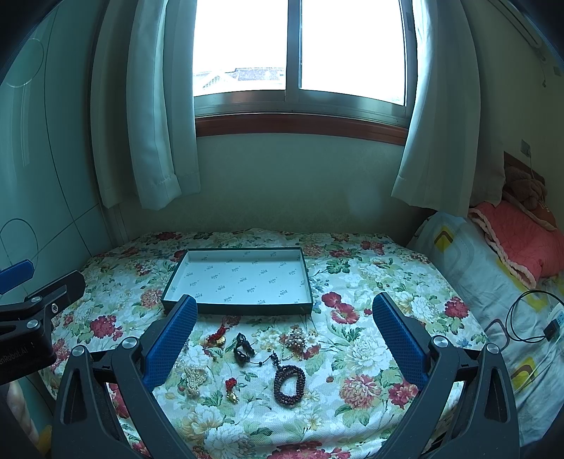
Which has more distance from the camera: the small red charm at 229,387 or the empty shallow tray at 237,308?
The empty shallow tray, by depth.
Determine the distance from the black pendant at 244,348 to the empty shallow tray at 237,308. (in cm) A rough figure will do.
roughly 9 centimetres
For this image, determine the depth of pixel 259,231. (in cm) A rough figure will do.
It's about 75 centimetres away.
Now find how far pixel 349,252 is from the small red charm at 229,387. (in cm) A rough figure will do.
I'd say 53 centimetres.
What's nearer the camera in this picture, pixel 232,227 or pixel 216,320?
Pixel 216,320 is closest.
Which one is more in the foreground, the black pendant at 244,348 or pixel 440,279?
Looks like the black pendant at 244,348.
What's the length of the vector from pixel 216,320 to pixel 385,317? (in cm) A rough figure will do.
approx 39 centimetres
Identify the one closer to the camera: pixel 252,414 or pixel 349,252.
Pretty sure it's pixel 252,414.
